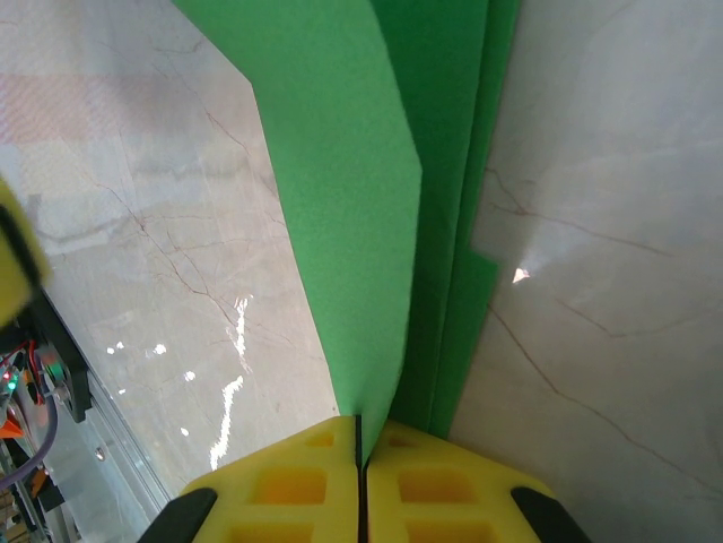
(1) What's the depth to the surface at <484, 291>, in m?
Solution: It's roughly 0.065 m from the lens.
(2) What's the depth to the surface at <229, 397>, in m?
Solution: It's roughly 0.140 m from the lens.
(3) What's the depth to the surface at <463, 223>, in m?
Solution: It's roughly 0.063 m from the lens.
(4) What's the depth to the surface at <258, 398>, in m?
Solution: It's roughly 0.127 m from the lens.
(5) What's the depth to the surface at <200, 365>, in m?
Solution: It's roughly 0.149 m from the lens.
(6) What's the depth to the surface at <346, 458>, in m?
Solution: It's roughly 0.072 m from the lens.
